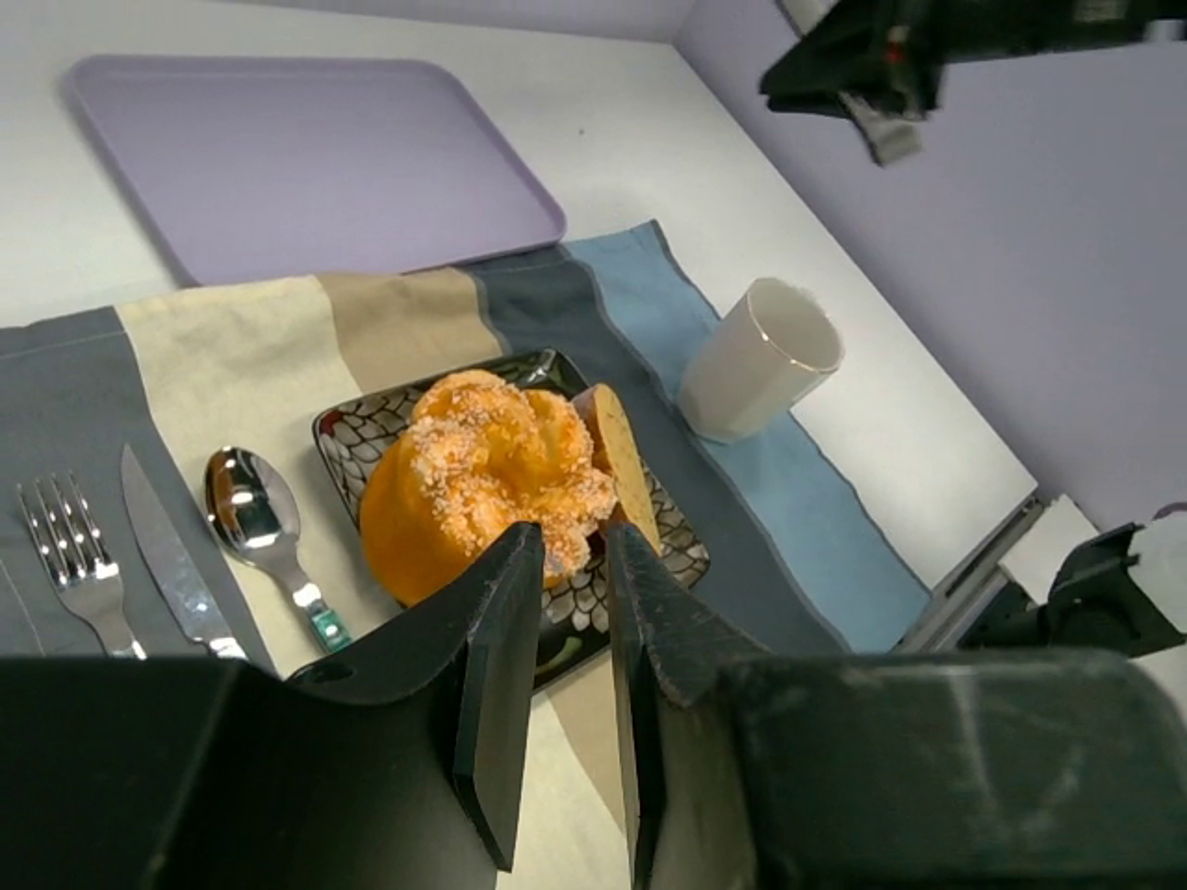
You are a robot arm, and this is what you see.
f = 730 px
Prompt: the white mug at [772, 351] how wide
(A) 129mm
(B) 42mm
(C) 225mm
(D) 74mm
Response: (D) 74mm

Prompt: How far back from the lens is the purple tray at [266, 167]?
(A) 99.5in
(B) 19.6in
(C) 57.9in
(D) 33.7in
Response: (B) 19.6in

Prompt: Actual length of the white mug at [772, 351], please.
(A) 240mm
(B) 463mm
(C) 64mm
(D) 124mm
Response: (D) 124mm

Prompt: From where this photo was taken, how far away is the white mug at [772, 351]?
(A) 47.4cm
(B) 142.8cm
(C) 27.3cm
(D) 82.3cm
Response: (A) 47.4cm

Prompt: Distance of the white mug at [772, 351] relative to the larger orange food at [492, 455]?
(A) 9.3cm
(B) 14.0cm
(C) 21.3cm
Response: (C) 21.3cm

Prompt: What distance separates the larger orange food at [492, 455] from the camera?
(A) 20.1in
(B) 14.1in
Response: (B) 14.1in

